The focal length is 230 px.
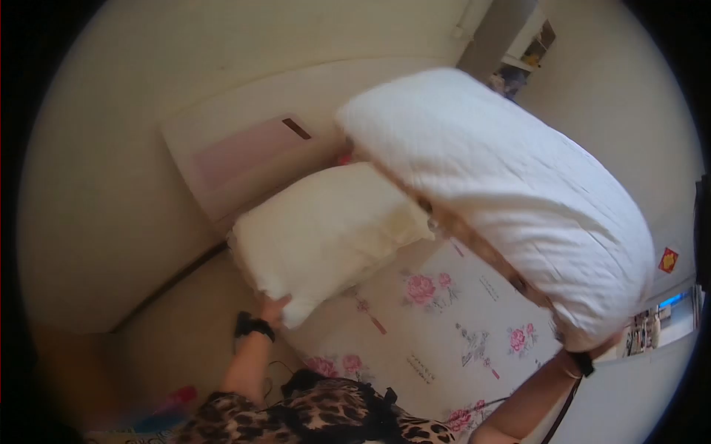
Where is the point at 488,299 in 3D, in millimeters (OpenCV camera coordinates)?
(700, 370, 1115)

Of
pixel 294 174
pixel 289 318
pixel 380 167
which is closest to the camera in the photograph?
pixel 380 167

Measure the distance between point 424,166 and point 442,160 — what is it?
0.026m

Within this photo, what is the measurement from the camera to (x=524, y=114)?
0.266m

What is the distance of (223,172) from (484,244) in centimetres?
80.9

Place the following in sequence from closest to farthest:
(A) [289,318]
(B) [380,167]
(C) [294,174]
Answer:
(B) [380,167] → (A) [289,318] → (C) [294,174]

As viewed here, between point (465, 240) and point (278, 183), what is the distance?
2.531 ft

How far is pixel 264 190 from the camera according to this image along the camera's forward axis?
81.9cm

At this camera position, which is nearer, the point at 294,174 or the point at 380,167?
the point at 380,167

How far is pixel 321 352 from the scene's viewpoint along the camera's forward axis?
0.857m

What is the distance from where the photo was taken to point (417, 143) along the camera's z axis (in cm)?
28.7

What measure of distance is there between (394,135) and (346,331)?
84.4 centimetres

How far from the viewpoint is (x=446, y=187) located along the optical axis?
0.268 metres

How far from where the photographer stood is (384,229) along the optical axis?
73.4cm

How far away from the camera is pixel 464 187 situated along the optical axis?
0.828ft

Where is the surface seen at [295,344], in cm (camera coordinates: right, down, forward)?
(-28.9, 46.7, 84.9)

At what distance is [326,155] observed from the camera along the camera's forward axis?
0.970 metres

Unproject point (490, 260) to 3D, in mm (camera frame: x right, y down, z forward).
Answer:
(155, 33, 249)

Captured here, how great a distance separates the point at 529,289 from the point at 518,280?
18 millimetres

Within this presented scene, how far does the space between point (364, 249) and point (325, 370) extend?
553 mm

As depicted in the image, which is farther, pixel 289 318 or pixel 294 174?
pixel 294 174

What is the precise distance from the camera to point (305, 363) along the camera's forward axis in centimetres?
81.9
